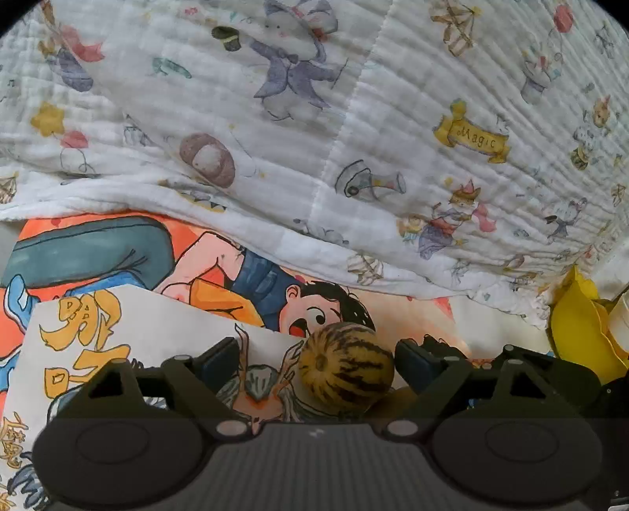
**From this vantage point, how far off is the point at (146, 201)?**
6.1 inches.

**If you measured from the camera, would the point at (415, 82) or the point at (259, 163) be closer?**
The point at (415, 82).

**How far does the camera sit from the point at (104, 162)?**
5.6 inches.

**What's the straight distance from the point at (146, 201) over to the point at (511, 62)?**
9.7 inches.

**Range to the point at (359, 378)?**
5.1 inches.

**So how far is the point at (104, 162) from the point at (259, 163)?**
4.2 inches.

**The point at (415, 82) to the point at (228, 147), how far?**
4.4 inches.

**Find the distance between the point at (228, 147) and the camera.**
6.0 inches.

